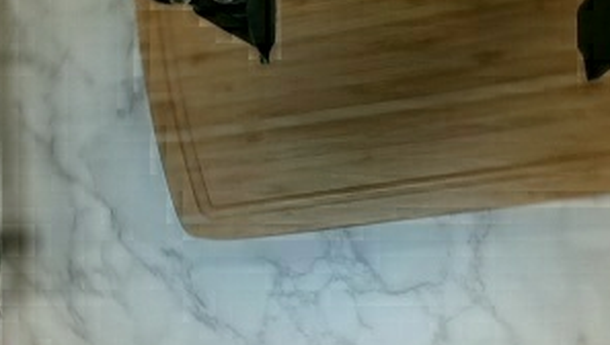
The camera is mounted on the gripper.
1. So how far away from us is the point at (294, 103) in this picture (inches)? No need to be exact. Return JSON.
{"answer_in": 16}
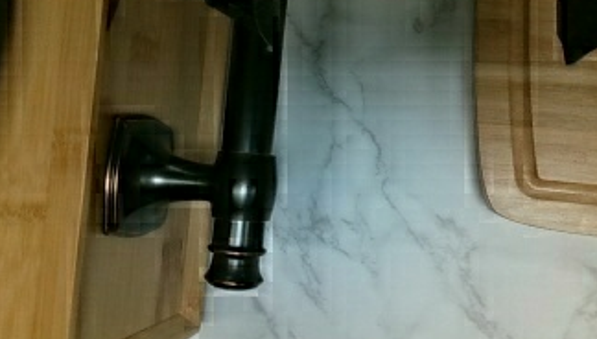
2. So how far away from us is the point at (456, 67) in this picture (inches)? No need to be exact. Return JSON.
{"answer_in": 12}
